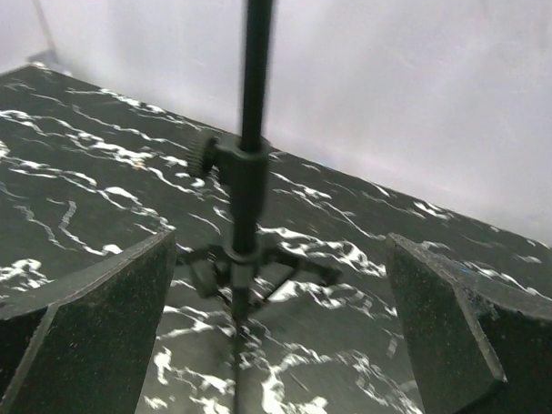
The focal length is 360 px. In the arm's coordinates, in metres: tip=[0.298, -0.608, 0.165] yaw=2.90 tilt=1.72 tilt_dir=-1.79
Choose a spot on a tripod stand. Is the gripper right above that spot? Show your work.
Tripod stand: at (231, 261)
Where the gripper would land: (252, 379)
Error right in the picture ≈ -0.021 m
Error up in the picture ≈ 0.024 m
Picture right, in the arm's axes = (cos(yaw), sin(yaw)) = (cos(2.90), sin(2.90)) = (-0.971, 0.239)
Picture up, in the arm's axes = (-sin(yaw), cos(yaw)) = (-0.239, -0.971)
Move = error right · picture right + error up · picture up = -0.021 · (-0.971, 0.239) + 0.024 · (-0.239, -0.971) = (0.015, -0.028) m
Target = tip + move = (0.298, -0.608) + (0.015, -0.028) = (0.313, -0.636) m
Length of the move = √(0.015² + (-0.028)²) = 0.032 m
Lined up (within 0.02 m)? 0.032 ≥ 0.02, so no
